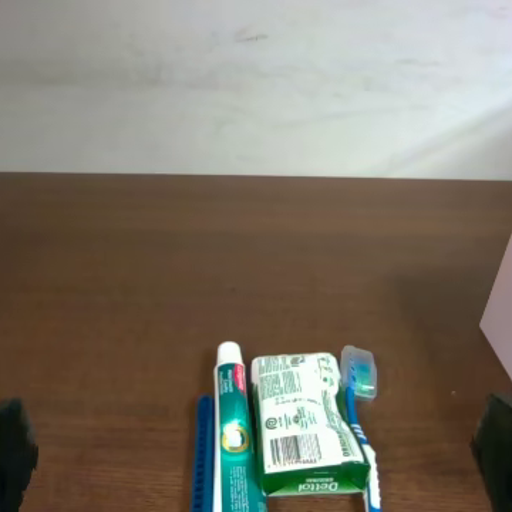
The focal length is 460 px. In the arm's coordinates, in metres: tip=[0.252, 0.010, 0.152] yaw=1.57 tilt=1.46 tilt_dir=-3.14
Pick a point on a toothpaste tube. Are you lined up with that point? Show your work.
Toothpaste tube: pixel (233, 425)
Where the gripper would land if lowered straight down: below the picture
Error right in the picture ≈ -0.013 m
Error up in the picture ≈ 0.110 m
Picture right, in the arm's axes = (cos(yaw), sin(yaw)) = (cos(1.57), sin(1.57)) = (0.001, 1.000)
Picture up, in the arm's axes = (-sin(yaw), cos(yaw)) = (-1.000, 0.001)
Move = error right × picture right + error up × picture up = -0.013 × (0.001, 1.000) + 0.110 × (-1.000, 0.001) = (-0.110, -0.013) m
Goal = tip + move = (0.252, 0.010) + (-0.110, -0.013) = (0.142, -0.003) m
Length of the move = √((-0.110)² + (-0.013)²) = 0.111 m
Lined up (within 0.02 m)? 0.111 ≥ 0.02, so no
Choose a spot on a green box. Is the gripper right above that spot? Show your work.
Green box: pixel (299, 425)
Where the gripper would land if lowered straight down: below the picture
Error right in the picture ≈ 0.023 m
Error up in the picture ≈ 0.100 m
Picture right, in the arm's axes = (cos(yaw), sin(yaw)) = (cos(1.57), sin(1.57)) = (0.001, 1.000)
Picture up, in the arm's axes = (-sin(yaw), cos(yaw)) = (-1.000, 0.001)
Move = error right × picture right + error up × picture up = 0.023 × (0.001, 1.000) + 0.100 × (-1.000, 0.001) = (-0.100, 0.023) m
Goal = tip + move = (0.252, 0.010) + (-0.100, 0.023) = (0.152, 0.033) m
Length of the move = √((-0.100)² + 0.023²) = 0.103 m
Lined up (within 0.02 m)? 0.103 ≥ 0.02, so no
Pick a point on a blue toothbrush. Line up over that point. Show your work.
Blue toothbrush: pixel (359, 376)
Where the gripper would land if lowered straight down: below the picture
Error right in the picture ≈ 0.068 m
Error up in the picture ≈ 0.156 m
Picture right, in the arm's axes = (cos(yaw), sin(yaw)) = (cos(1.57), sin(1.57)) = (0.001, 1.000)
Picture up, in the arm's axes = (-sin(yaw), cos(yaw)) = (-1.000, 0.001)
Move = error right × picture right + error up × picture up = 0.068 × (0.001, 1.000) + 0.156 × (-1.000, 0.001) = (-0.156, 0.068) m
Goal = tip + move = (0.252, 0.010) + (-0.156, 0.068) = (0.096, 0.078) m
Length of the move = √((-0.156)² + 0.068²) = 0.170 m
Lined up to begin with (within 0.02 m)? 0.170 ≥ 0.02, so no
